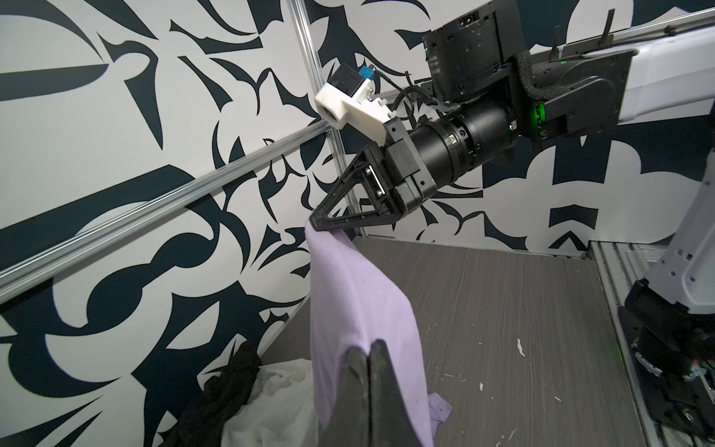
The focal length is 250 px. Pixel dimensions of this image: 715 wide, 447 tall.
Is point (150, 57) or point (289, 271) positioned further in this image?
point (289, 271)

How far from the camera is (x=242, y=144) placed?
2.020 feet

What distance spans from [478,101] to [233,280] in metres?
0.627

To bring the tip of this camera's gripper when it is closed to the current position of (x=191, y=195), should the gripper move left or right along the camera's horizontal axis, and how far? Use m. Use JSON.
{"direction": "left", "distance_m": 0.352}

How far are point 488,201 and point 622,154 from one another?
0.961 feet

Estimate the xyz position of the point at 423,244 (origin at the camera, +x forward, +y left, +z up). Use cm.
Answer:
(83.8, -19.0, -9.7)

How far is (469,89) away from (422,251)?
25.61 inches

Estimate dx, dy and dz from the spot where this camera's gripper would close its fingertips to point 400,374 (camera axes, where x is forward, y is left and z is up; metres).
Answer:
(0.002, -0.014, -0.007)

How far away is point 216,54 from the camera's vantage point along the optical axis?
553 mm

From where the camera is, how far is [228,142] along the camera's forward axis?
587 mm

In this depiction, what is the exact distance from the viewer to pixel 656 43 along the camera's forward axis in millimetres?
202

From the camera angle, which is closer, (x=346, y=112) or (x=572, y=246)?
(x=346, y=112)

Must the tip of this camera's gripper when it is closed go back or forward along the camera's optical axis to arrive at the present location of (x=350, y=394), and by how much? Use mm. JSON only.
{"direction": "back", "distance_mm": 27}

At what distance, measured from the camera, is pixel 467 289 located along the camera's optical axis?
2.098ft

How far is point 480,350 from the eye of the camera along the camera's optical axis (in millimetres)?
505

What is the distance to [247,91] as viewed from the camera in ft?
2.035

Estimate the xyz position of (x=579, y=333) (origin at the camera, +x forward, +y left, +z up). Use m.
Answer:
(0.482, -0.410, -0.218)

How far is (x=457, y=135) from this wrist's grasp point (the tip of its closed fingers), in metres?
0.190

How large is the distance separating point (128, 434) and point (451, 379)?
0.596 metres

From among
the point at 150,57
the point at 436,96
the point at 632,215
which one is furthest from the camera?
the point at 632,215

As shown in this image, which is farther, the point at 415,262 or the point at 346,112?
the point at 415,262

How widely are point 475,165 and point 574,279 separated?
55.2cm

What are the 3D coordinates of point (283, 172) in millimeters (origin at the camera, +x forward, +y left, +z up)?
(727, 242, 112)

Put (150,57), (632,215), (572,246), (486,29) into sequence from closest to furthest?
1. (486,29)
2. (150,57)
3. (632,215)
4. (572,246)

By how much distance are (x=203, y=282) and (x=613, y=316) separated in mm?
853

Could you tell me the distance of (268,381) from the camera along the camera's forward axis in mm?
513

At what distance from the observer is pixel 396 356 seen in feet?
0.315
